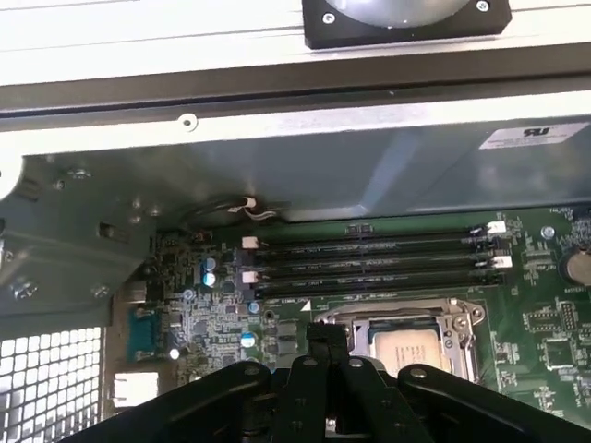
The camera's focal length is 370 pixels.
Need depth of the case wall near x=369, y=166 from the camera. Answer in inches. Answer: 6.0 in.
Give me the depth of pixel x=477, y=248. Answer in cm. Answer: 22.1 cm.
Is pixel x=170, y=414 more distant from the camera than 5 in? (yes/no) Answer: No.
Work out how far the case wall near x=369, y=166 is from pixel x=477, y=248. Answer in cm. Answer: 11.2 cm.
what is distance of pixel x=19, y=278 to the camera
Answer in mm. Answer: 115 mm.
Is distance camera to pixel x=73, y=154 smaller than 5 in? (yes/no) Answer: Yes.
